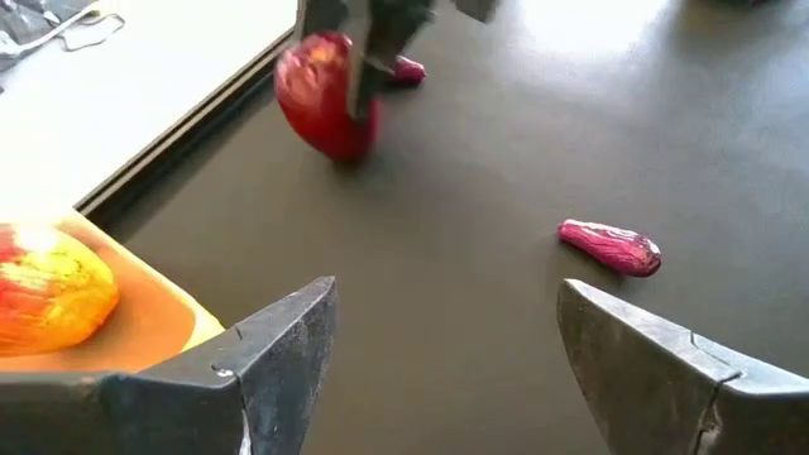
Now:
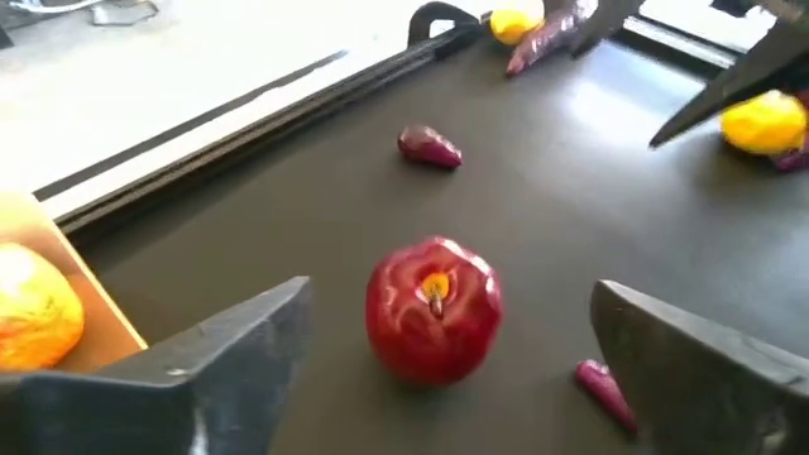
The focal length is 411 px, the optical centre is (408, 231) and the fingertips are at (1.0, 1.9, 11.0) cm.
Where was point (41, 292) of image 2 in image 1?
[69, 258]
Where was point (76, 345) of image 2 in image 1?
[117, 304]
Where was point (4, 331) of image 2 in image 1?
[48, 292]
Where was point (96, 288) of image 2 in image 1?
[127, 258]
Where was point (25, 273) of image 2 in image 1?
[53, 245]
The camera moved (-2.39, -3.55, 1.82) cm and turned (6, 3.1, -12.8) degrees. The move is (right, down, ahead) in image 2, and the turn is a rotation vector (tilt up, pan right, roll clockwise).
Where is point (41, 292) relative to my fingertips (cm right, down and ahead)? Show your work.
In image 1: (69, 258)
Lens distortion: small
With the camera's turn undone = (69, 258) rotated by (-6, -3.1, 12.8) degrees = (27, 221)
Parallax in y = 221 - 292 = -71 px
Pixels from centre = 221 - 231 = -10 px
Depth = (focal length · move down - pixels from centre · move ahead) / parallax = (411 · (-3.55) - (-10) · 1.82) / (-71) = (-1459.05 - (-18.2)) / (-71) = -1440.85 / (-71) = 20.3 cm
Right of the camera ≈ -18.4 cm
Down from the camera ≈ 3.1 cm
From the fingertips = (right, down, depth) - fingertips = (-18.4, 3.1, 20.3) - (1.0, 1.9, 11.0) = (-19.4, 1.2, 9.3) cm
Between the fingers? no
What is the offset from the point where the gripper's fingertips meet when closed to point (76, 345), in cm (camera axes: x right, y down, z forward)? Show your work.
In image 1: (117, 304)
Lens distortion: small
With the camera's turn undone = (117, 304) rotated by (-6, -3.1, 12.8) degrees = (63, 279)
Parallax in y = 279 - 345 = -66 px
Pixels from centre = 279 - 231 = 48 px
Depth = (focal length · move down - pixels from centre · move ahead) / parallax = (411 · (-3.55) - 48 · 1.82) / (-66) = (-1459.05 - 87.36) / (-66) = -1546.41 / (-66) = 23.4 cm
Right of the camera ≈ -19.2 cm
Down from the camera ≈ 6.6 cm
From the fingertips = (right, down, depth) - fingertips = (-19.2, 6.6, 23.4) - (1.0, 1.9, 11.0) = (-20.2, 4.7, 12.4) cm
Between the fingers? no
